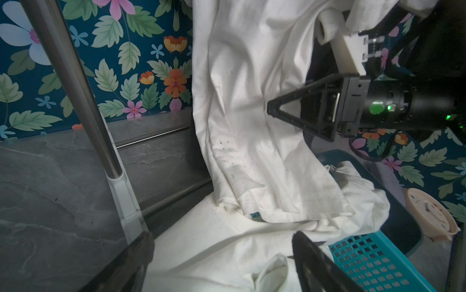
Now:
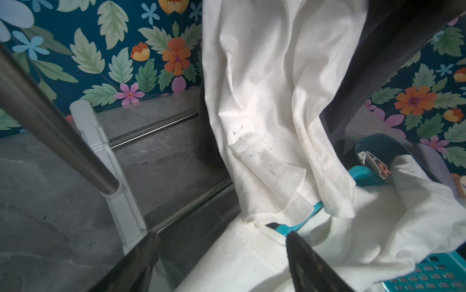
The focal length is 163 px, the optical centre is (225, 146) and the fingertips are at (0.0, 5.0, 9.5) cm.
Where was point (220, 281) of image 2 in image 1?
[194, 232]
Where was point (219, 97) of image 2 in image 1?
[206, 114]
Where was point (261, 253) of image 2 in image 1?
[226, 217]
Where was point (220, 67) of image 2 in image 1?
[205, 93]
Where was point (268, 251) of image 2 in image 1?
[232, 217]
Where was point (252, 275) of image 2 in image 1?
[218, 230]
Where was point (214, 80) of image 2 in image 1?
[201, 102]
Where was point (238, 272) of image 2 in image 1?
[208, 227]
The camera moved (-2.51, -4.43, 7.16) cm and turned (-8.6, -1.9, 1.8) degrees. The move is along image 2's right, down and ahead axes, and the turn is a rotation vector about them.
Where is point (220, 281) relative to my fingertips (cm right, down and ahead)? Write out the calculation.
Same point in image 1: (194, 232)
Lens distortion: small
Without the rotation = (194, 232) rotated by (8.6, 1.9, -1.8) degrees = (204, 203)
Disparity in y = 203 - 281 = -78 px
Pixels from centre = 203 - 146 = 57 px
Depth = (focal length × move down - pixels from centre × move ahead) / disparity = (163 × (-4.43) - 57 × 7.16) / (-78) = (-722.09 - 408.12) / (-78) = -1130.21 / (-78) = 14.5 cm
Right of the camera ≈ -0.4 cm
Down from the camera ≈ 11.3 cm
Offset = (right, down, depth) - fingertips = (-0.4, 11.3, 14.5) - (0.0, 5.0, 9.5) = (-0.4, 6.3, 5.0) cm
Between the fingers? no
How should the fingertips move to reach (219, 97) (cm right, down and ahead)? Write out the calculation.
Same point in image 1: (206, 114)
Lens distortion: small, but non-square pixels can throw off triangulation
Estimated depth ≈ 21.1 cm
Right of the camera ≈ -0.8 cm
Down from the camera ≈ -6.0 cm
Offset = (right, down, depth) - fingertips = (-0.8, -6.0, 21.1) - (0.0, 5.0, 9.5) = (-0.8, -11.0, 11.6) cm
Between the fingers? no
